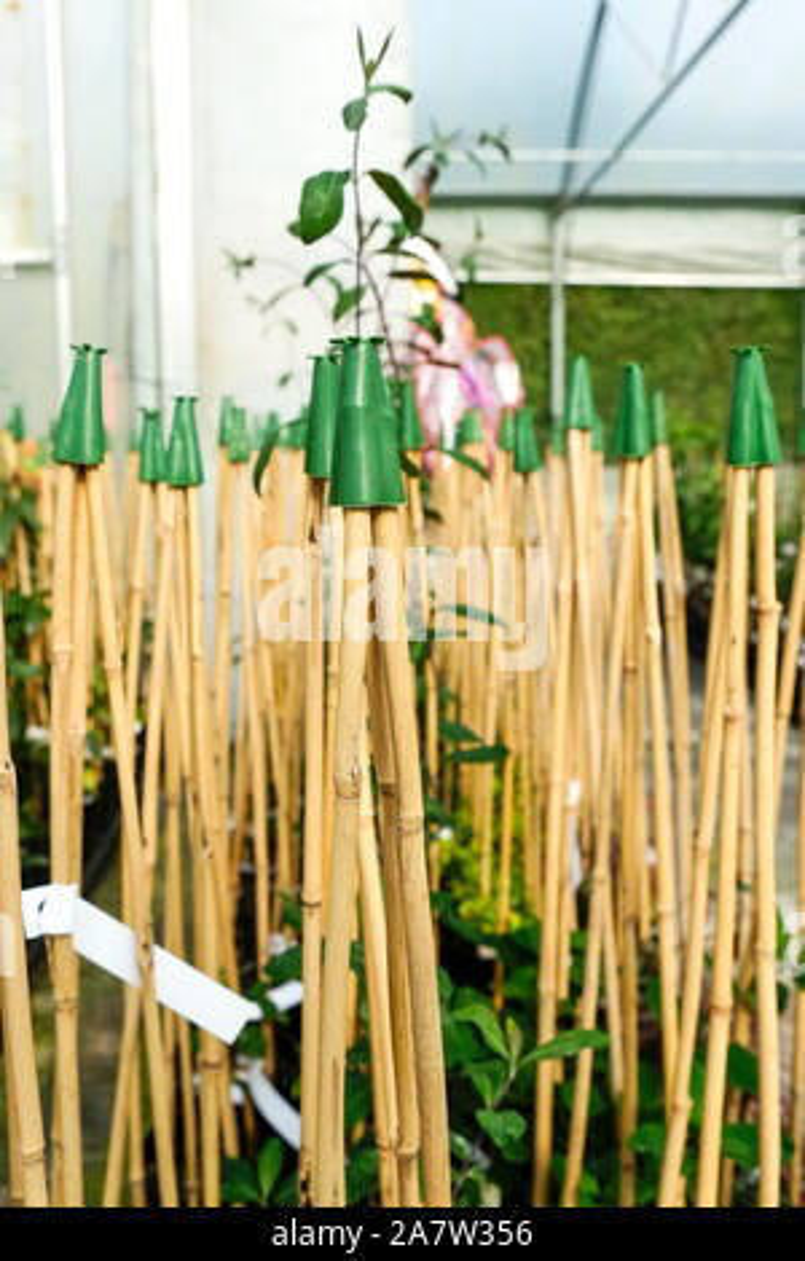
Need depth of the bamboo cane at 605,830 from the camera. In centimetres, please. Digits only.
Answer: 134.6
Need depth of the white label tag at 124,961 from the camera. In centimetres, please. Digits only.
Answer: 115.5
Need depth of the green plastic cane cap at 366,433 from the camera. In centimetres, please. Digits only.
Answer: 90.1
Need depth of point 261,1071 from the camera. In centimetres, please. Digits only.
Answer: 150.7
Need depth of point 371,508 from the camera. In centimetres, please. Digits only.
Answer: 91.2
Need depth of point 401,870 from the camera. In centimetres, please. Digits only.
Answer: 93.1
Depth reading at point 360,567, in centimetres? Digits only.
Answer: 91.9
